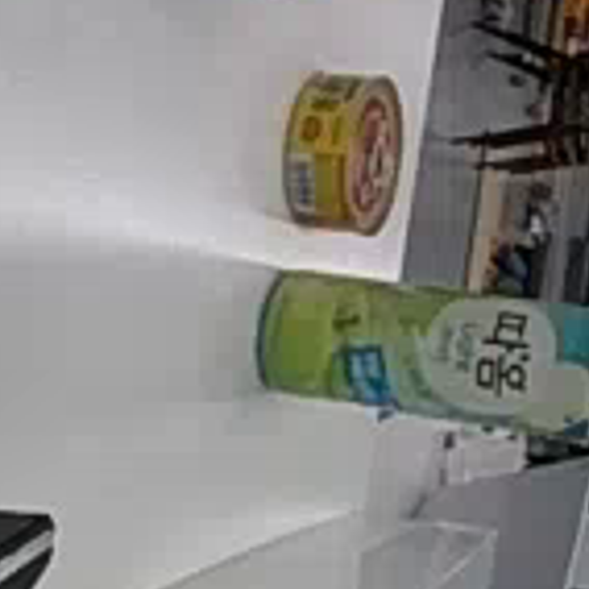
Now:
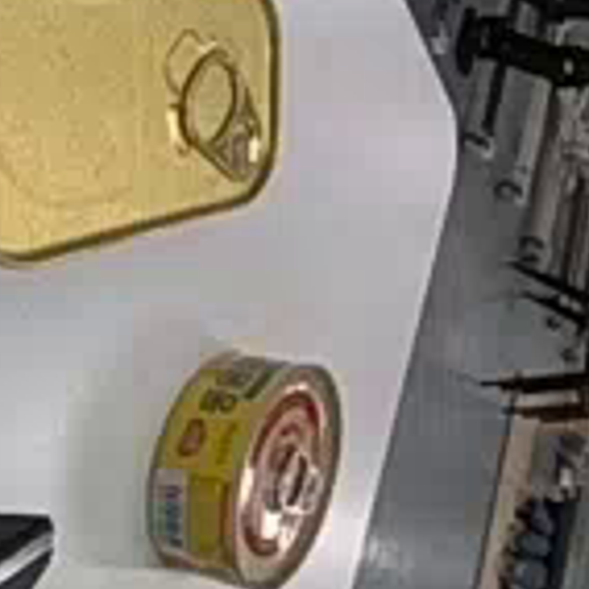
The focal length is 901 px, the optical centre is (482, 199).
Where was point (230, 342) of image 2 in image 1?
[322, 65]
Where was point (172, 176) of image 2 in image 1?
out of view
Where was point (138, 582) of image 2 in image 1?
[285, 229]
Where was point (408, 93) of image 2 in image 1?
out of view
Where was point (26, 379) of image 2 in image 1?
[218, 83]
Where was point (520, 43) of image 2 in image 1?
out of view
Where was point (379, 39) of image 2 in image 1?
out of view
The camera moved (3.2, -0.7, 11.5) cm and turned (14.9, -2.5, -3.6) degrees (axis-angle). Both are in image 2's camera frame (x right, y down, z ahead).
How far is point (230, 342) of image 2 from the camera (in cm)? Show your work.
Same point in image 1: (322, 65)
Lens distortion: small
With the camera's turn undone = (322, 65) rotated by (-14.9, 2.5, 3.6) degrees = (365, 292)
Shift in x = 365 - 230 = 135 px
Pixels from centre = 365 - 482 = -117 px
Depth = (focal length * move right - pixels from centre * move ahead) / shift = (901 * 3.2 - (-117) * 11.5) / 135 = (2883.2 - (-1345.5)) / 135 = 4228.7 / 135 = 31.3 cm
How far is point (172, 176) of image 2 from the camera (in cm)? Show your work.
Same point in image 1: out of view, so can't triangulate
Depth by eye ~ 19.4 cm
